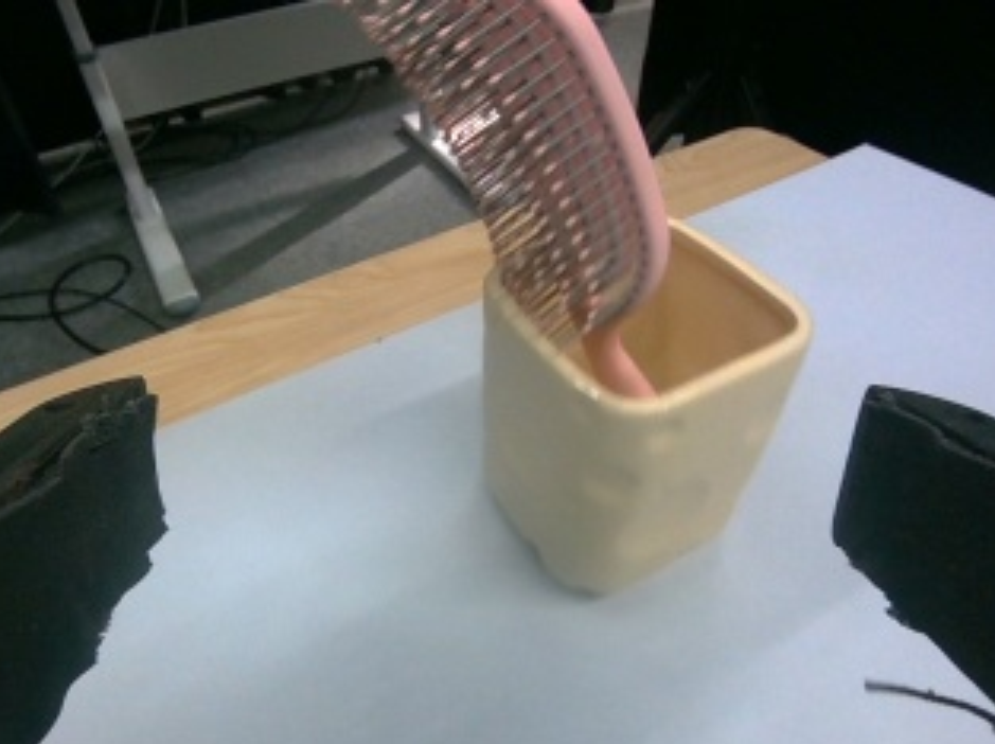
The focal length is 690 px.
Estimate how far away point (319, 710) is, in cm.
24.1
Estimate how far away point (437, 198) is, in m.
1.63
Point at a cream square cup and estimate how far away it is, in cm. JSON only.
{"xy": [618, 472], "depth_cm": 20.3}
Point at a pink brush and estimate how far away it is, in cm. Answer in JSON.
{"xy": [503, 65], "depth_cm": 15.5}
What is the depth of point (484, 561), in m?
0.28
